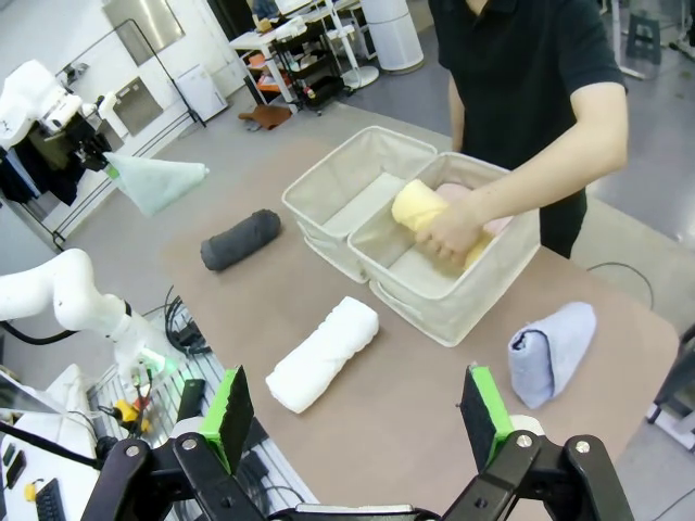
Q1. Estimate the true distance between the point at column 216, row 101 and the point at column 604, row 390. (Unit: meters) Tell me briefly.
A1. About 4.29 m.

Q2. If I'm looking through this camera, how far away is the point at column 350, row 473, in meters? Answer in a sentence.
A2. The camera is 0.57 m from the point at column 350, row 473.

Q3. How far away does the point at column 478, row 53 sit from the point where this was shot, in meters? Tell me briefly.
A3. Maybe 0.61 m.

Q4. Distance, the point at column 350, row 473 to the point at column 90, row 59, in meters? Tell me briefly.
A4. Close to 4.34 m.

Q5. Is the point at column 633, row 264 nearer to the point the photo was taken from than the point at column 604, row 390? Write 1 for yes and 0 for no.
A5. 0

